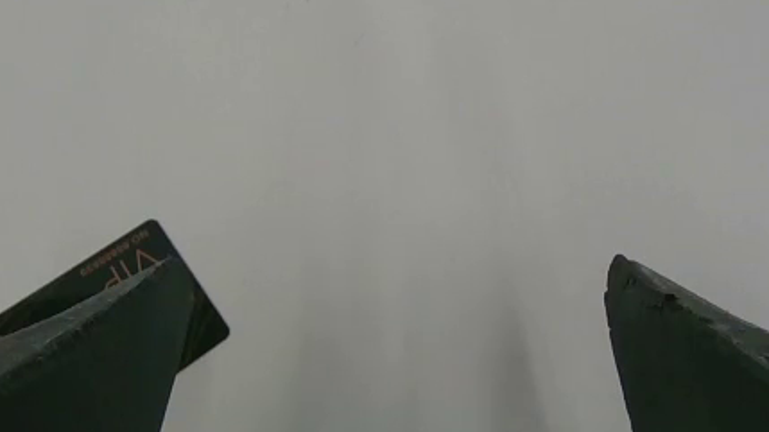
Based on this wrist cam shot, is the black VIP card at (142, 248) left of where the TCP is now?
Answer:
yes
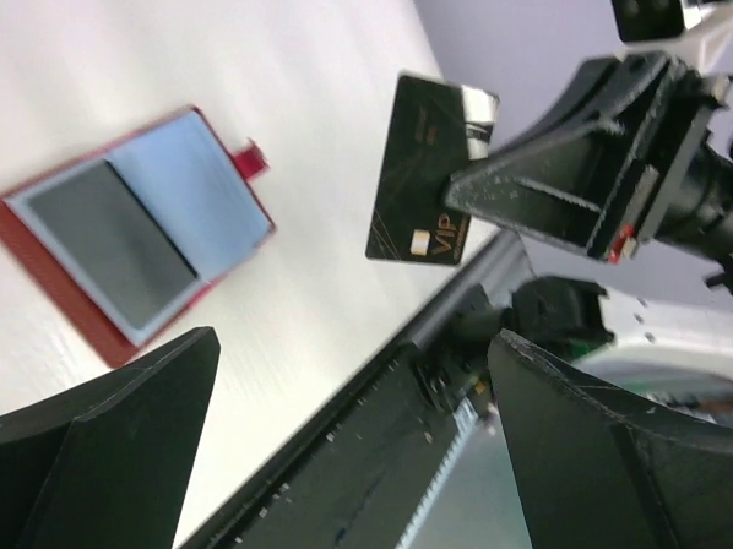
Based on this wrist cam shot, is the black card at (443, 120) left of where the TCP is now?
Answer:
no
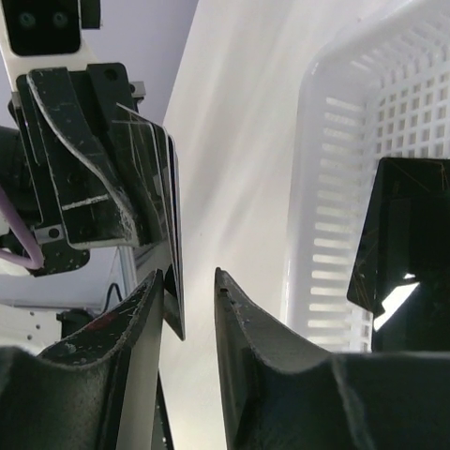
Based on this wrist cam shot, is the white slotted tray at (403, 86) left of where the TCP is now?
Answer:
no
